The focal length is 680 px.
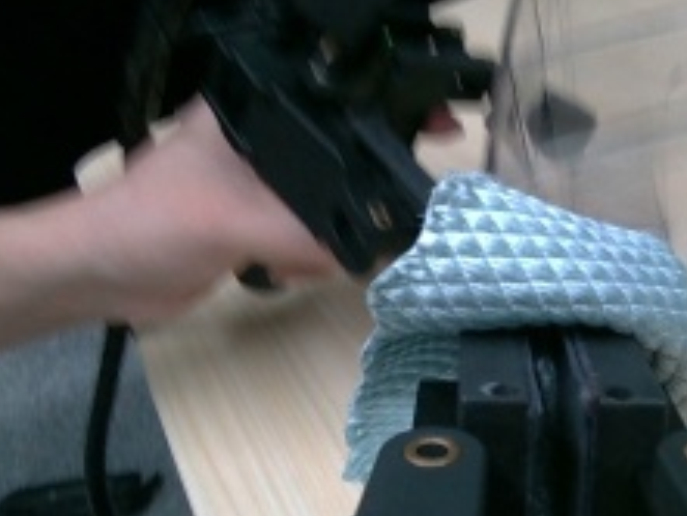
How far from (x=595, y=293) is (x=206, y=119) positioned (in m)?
0.169

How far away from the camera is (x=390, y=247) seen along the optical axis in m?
0.187

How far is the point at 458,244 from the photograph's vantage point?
92 millimetres

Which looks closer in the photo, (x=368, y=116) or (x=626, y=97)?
(x=368, y=116)

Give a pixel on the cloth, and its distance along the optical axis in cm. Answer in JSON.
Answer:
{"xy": [539, 268], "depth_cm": 8.8}

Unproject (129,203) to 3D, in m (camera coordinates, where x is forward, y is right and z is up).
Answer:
(0.239, -0.069, 0.017)

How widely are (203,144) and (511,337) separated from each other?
161 mm

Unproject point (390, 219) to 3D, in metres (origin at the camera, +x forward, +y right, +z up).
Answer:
(0.187, 0.013, 0.011)

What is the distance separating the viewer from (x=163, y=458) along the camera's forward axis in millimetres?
1152

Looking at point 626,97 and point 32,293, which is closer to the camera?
point 32,293

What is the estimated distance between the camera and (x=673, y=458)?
6.2 centimetres

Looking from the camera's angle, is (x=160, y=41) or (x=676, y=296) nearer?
(x=676, y=296)

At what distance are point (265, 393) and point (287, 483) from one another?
1.82 inches

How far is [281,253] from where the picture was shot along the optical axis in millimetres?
227

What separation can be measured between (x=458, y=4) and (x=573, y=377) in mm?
523

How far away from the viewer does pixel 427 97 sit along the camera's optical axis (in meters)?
0.236

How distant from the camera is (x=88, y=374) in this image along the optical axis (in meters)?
1.423

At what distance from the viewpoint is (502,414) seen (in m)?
0.073
